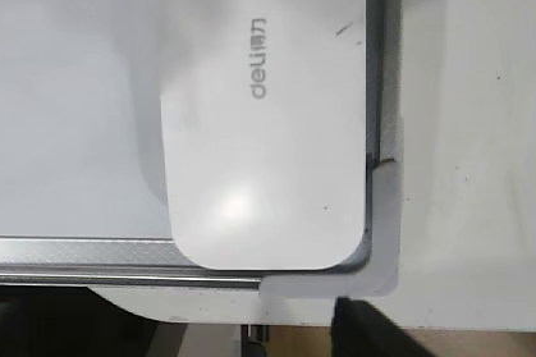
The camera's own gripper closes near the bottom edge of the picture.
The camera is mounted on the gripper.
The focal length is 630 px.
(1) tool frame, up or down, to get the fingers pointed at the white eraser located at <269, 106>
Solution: up
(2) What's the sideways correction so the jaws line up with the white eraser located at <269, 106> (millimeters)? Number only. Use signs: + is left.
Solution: -29
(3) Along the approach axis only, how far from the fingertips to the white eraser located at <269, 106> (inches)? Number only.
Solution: 3.1
